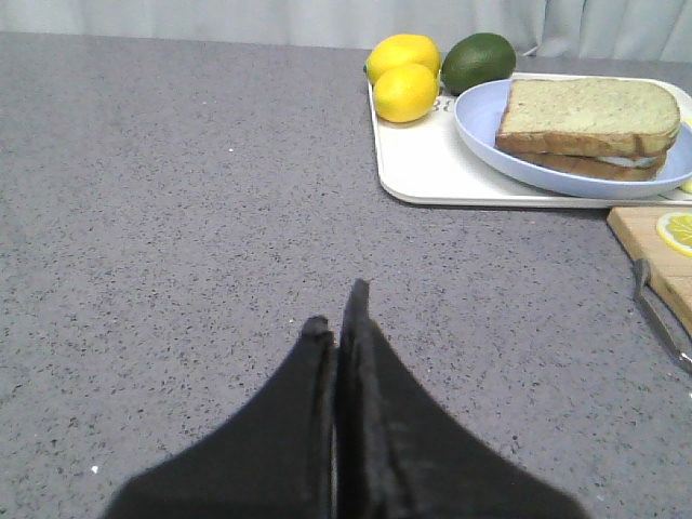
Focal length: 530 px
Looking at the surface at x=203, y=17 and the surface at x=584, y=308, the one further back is the surface at x=203, y=17.
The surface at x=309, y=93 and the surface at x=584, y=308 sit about 15.2 in from each other.
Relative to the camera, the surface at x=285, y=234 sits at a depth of 16.2 in.
